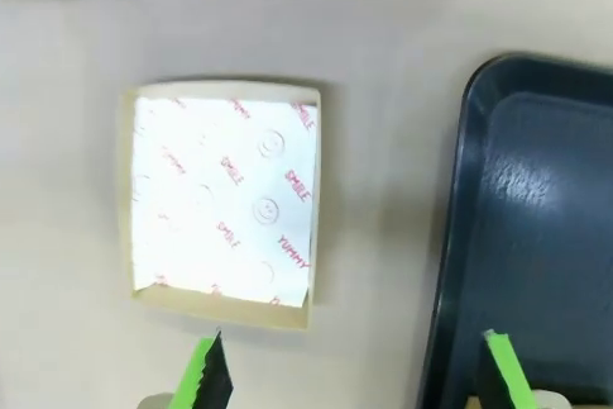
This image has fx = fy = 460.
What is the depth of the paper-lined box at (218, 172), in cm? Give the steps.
True span ≈ 15.5 cm
Edge pixels: (213, 318), (222, 82)
Apparent span = √((222 − 213)² + (318 − 82)²) = 236 px
Depth = focal length × true span ÷ apparent span = 460 × 15.5 ÷ 236 = 30.2 cm
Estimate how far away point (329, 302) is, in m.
0.302
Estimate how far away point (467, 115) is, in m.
0.228
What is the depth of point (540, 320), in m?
0.273
